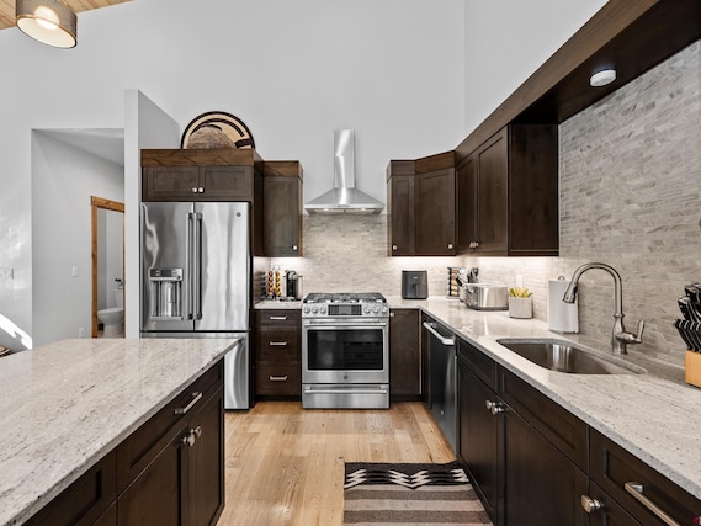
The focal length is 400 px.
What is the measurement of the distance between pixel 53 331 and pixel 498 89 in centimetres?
563

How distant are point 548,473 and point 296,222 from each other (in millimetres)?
3164

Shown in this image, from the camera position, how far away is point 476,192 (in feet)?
10.6

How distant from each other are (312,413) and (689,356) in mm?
2812

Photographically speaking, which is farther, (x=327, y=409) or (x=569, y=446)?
(x=327, y=409)

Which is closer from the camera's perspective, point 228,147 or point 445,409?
point 445,409

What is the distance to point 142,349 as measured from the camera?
1.83 meters

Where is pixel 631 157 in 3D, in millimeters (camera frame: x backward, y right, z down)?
(-1952, 1369, -517)

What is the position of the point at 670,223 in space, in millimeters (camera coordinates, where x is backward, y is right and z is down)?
(-1698, 1356, -167)

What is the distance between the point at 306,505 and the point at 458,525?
815mm

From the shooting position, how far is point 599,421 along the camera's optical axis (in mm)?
1061

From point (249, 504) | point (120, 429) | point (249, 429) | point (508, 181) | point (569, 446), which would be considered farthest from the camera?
point (249, 429)

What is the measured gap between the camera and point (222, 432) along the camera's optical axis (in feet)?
6.29

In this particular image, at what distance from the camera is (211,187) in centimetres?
361

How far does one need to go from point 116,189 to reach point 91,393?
19.9ft

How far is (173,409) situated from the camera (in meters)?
1.34

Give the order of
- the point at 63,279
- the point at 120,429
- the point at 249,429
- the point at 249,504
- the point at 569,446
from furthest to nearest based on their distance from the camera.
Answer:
the point at 63,279
the point at 249,429
the point at 249,504
the point at 569,446
the point at 120,429

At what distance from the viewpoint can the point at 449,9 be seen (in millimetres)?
4379

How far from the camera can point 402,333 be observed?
3.70 meters

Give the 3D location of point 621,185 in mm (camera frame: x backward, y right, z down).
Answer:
(-2033, 1376, -395)

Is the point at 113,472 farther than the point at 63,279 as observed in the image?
No

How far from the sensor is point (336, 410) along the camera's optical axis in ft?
11.7

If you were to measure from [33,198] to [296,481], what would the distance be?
4391mm
